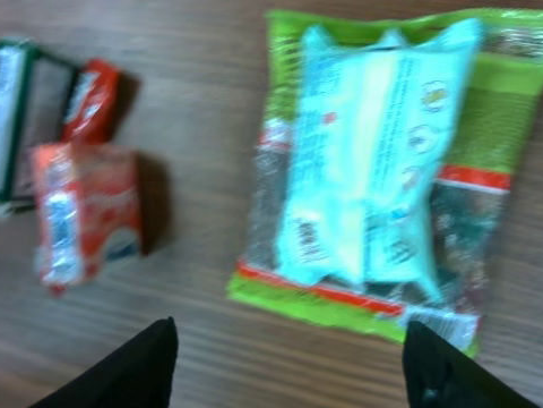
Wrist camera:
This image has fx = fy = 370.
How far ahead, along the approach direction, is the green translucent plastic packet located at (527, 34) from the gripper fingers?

Around 11.4 centimetres to go.

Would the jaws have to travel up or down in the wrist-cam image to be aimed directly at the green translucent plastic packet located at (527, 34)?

That's a move up.

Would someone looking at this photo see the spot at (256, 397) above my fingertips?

No.

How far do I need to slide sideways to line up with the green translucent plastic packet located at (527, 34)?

It comes to 10.9 centimetres to the right.

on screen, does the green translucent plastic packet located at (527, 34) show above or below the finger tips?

In the image, the green translucent plastic packet located at (527, 34) is above the finger tips.

